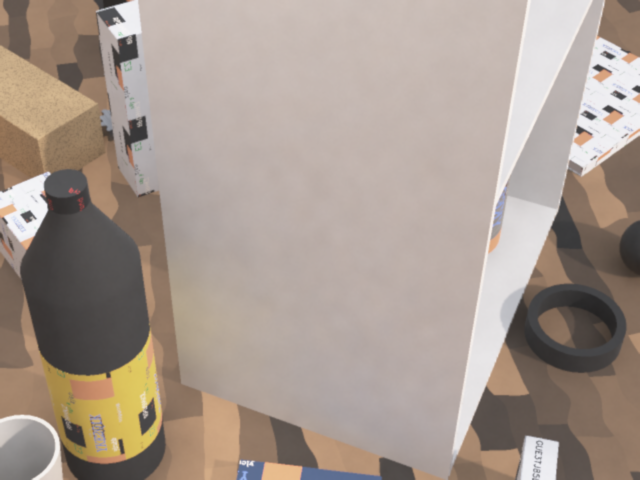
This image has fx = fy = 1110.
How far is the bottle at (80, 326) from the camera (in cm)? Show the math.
Actual size ≈ 8.5 cm
Edges: (35, 333), (148, 318)
Size in the image = sqrt((148 - 35)^2 + (333 - 318)^2) = 114 px
Depth = focal length * actual size / size in the image = 1110 * 8.5 / 114 = 82.8 cm
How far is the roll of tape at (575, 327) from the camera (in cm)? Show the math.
Actual size ≈ 9.2 cm
Edges: (528, 312), (622, 343)
Size in the image = sqrt((622 - 528)^2 + (343 - 312)^2) = 99 px
Depth = focal length * actual size / size in the image = 1110 * 9.2 / 99 = 103.2 cm
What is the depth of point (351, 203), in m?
0.795
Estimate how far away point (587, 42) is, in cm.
106.1
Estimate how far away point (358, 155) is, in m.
0.763
